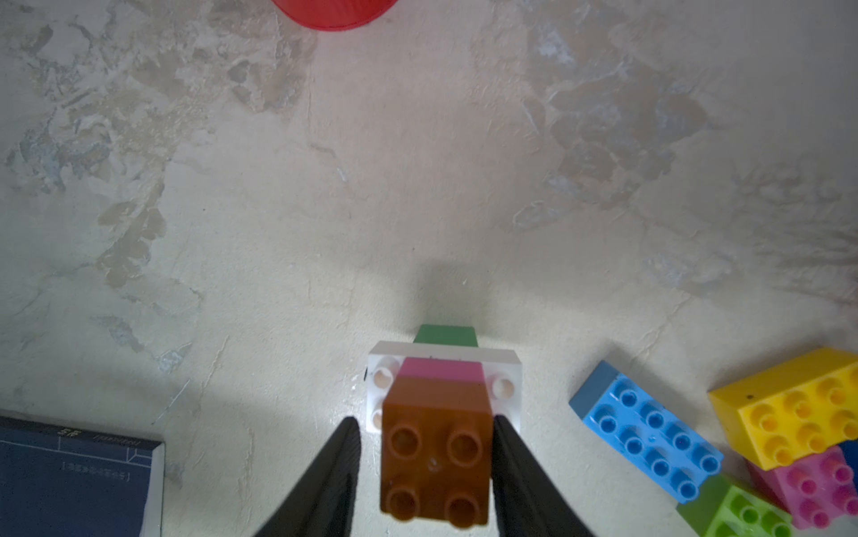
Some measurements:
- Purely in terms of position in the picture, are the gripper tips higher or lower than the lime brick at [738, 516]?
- Higher.
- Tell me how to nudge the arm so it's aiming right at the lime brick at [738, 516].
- 16cm right and 8cm down.
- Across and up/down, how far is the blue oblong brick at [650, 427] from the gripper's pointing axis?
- 11cm right and 5cm down.
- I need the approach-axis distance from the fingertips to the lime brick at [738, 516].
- 2cm.
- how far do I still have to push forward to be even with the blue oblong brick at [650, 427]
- 4cm.
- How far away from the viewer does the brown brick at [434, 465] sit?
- 8cm.
